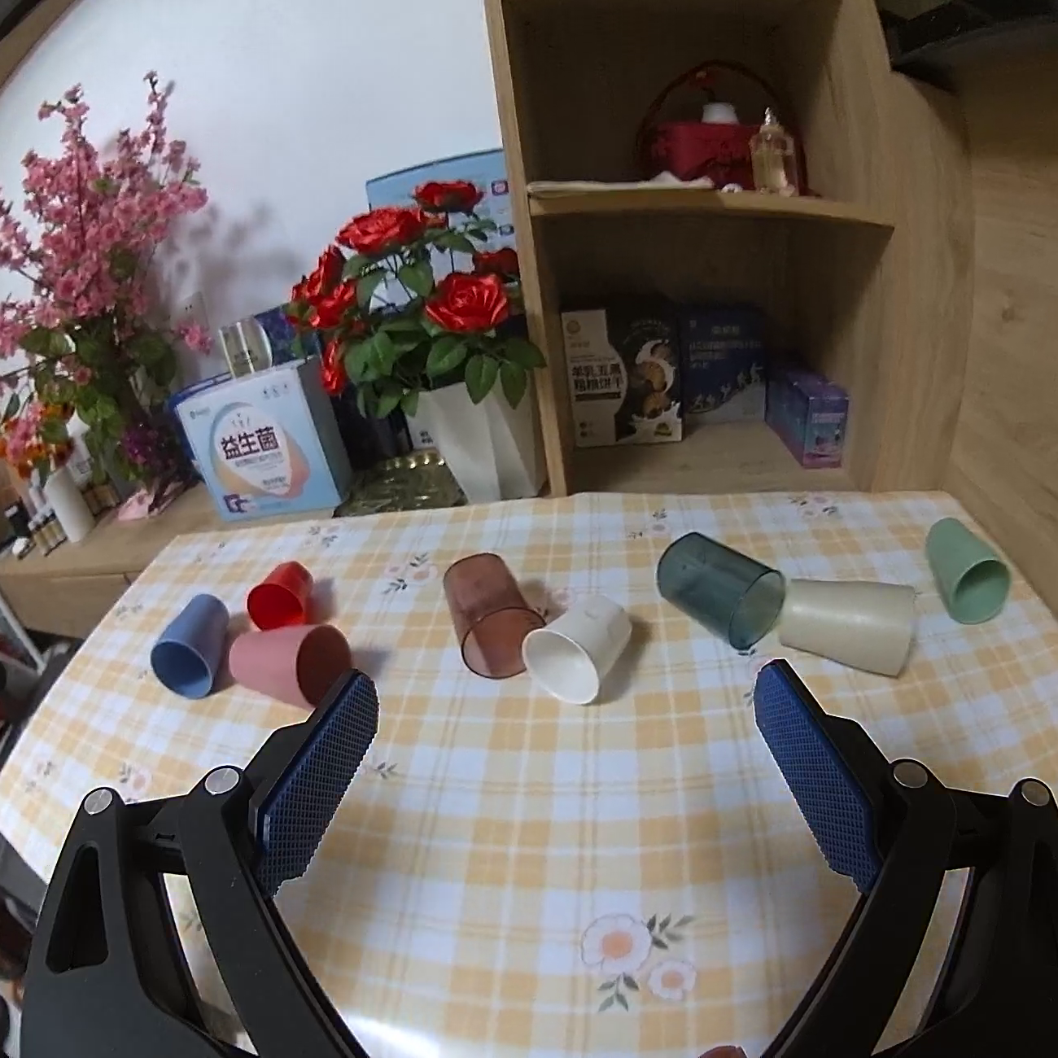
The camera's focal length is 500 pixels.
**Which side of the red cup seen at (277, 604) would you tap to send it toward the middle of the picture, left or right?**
left

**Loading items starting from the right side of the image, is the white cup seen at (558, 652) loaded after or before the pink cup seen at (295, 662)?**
before

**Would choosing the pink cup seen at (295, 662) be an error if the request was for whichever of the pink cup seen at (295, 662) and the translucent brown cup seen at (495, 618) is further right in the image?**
yes

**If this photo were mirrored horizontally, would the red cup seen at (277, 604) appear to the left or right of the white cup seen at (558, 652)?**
right

